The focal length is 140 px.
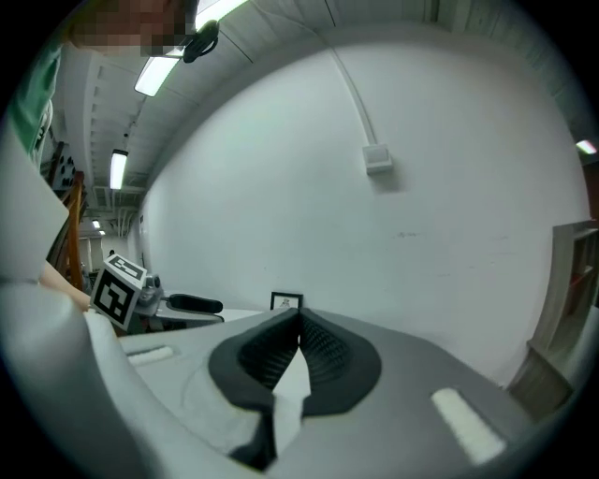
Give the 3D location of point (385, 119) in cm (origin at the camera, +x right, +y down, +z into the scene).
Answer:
(32.0, -45.5, 39.4)

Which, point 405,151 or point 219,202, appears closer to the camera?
point 405,151

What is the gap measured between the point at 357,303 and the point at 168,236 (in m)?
1.68

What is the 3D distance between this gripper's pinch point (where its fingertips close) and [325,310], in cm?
48.7

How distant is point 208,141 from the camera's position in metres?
0.80

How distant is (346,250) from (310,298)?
0.25m

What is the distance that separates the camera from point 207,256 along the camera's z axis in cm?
81.6

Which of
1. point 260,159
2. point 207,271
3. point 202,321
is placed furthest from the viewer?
point 207,271

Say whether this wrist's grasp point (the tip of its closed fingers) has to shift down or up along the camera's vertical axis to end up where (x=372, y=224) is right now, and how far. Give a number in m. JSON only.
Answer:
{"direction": "up", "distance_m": 0.103}

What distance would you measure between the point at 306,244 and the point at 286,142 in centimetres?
46.0

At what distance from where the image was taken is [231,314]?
597mm

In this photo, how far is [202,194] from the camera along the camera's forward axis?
819mm

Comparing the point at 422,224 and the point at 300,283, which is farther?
the point at 300,283

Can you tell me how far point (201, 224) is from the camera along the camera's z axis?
829mm

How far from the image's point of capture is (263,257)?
631 millimetres

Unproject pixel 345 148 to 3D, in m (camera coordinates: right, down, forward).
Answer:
(0.168, -0.340, 0.465)

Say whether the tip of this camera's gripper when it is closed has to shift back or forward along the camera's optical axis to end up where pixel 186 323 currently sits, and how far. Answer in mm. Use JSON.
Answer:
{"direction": "forward", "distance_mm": 35}

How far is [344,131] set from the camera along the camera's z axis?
45.9 cm

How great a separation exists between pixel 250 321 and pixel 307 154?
1.961 ft

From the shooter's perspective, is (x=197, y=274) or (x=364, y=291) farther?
(x=197, y=274)

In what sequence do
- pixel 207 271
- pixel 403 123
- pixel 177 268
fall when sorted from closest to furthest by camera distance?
pixel 403 123 < pixel 207 271 < pixel 177 268

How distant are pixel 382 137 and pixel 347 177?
208 mm

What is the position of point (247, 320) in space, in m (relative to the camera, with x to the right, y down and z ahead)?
(-0.035, 0.054, 0.082)

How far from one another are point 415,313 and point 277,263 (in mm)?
576

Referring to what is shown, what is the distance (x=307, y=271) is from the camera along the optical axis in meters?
0.55

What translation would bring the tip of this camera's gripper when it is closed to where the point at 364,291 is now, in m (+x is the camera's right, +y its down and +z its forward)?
(0.234, 0.135, 0.357)

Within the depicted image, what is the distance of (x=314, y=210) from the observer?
20.72 inches
